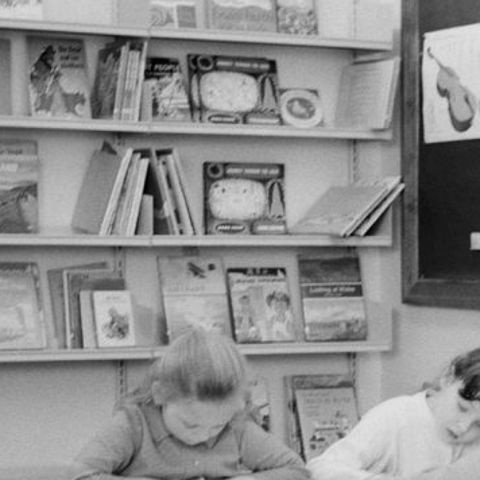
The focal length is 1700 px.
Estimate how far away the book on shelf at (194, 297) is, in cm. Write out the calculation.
Edge pixels: (169, 256), (169, 340)
True span ~ 29.1 cm
Span in the image = 340 - 256 = 84 px
Depth = focal length * true span / span in the image = 1700 * 29.1 / 84 = 588.9 cm
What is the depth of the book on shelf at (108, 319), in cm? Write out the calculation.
Edge pixels: (108, 289), (108, 348)
True span ~ 19.8 cm
Span in the image = 348 - 289 = 59 px
Depth = focal length * true span / span in the image = 1700 * 19.8 / 59 = 570.5 cm
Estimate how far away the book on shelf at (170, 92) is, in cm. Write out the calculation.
Edge pixels: (168, 57), (168, 122)
True span ~ 21.9 cm
Span in the image = 122 - 57 = 65 px
Depth = focal length * true span / span in the image = 1700 * 21.9 / 65 = 572.8 cm
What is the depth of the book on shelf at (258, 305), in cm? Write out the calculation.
Edge pixels: (262, 266), (262, 343)
True span ~ 27.1 cm
Span in the image = 343 - 266 = 77 px
Depth = focal length * true span / span in the image = 1700 * 27.1 / 77 = 598.3 cm
